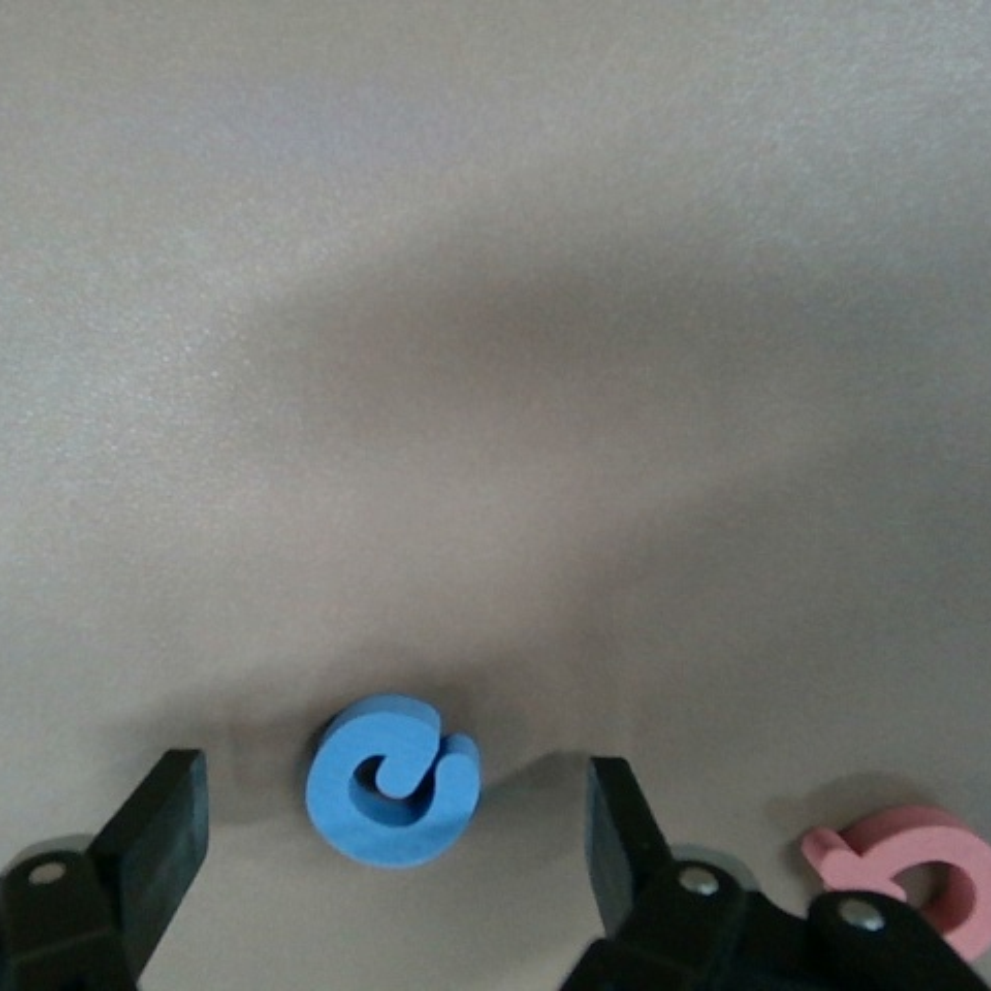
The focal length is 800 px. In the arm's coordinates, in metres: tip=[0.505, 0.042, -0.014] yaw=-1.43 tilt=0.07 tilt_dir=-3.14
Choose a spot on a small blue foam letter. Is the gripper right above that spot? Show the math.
Small blue foam letter: at (395, 781)
Going straight down, the gripper lands at: (395, 807)
Offset right in the image ~ 0.002 m
Offset up in the image ~ 0.013 m
Image right, in the arm's axes = (cos(yaw), sin(yaw)) = (cos(-1.43), sin(-1.43)) = (0.140, -0.990)
Image up, in the arm's axes = (-sin(yaw), cos(yaw)) = (0.990, 0.140)
Move = offset right * image right + offset up * image up = 0.002 * (0.140, -0.990) + 0.013 * (0.990, 0.140) = (0.013, 0.000) m
Goal = tip + move = (0.505, 0.042) + (0.013, 0.000) = (0.518, 0.042) m
Length of the move = sqrt(0.013**2 + 0.000**2) = 0.013 m
Lined up (within 0.02 m)? 0.013 < 0.02, so yes
